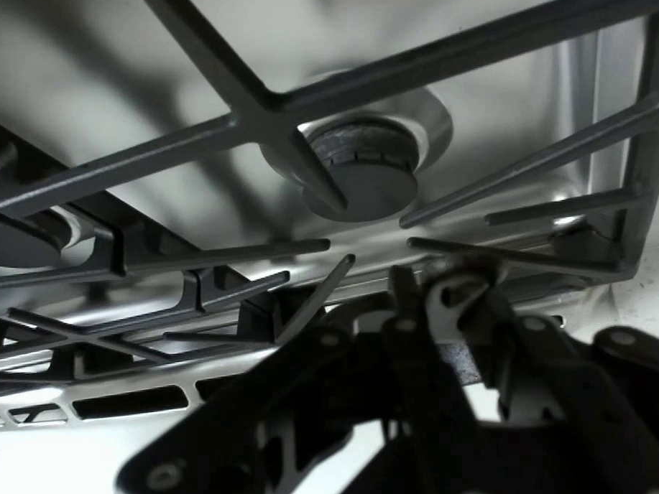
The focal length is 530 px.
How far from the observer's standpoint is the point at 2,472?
61.6 centimetres

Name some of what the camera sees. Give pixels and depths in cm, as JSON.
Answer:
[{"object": "grate", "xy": [486, 49], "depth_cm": 16.4}]

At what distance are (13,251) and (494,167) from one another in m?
0.312

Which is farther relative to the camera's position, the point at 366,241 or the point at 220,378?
the point at 220,378

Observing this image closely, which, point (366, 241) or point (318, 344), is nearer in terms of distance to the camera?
point (318, 344)

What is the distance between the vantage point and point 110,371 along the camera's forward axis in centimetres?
47.6

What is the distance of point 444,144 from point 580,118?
7.3 centimetres

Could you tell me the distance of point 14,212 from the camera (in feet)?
0.744

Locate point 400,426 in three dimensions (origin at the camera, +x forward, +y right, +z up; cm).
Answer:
(10.3, 1.4, -3.5)

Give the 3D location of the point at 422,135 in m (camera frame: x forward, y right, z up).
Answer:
(0.293, 0.052, 0.062)

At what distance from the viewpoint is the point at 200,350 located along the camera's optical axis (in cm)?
45.1

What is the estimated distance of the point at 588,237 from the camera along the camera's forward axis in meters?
0.352

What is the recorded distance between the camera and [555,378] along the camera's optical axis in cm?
9.8

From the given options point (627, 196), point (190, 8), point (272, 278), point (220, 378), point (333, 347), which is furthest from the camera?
point (220, 378)

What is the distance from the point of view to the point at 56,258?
35.8 cm

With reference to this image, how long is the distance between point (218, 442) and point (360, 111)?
21.4 centimetres

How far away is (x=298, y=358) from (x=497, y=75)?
20.3cm

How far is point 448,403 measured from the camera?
0.092 meters
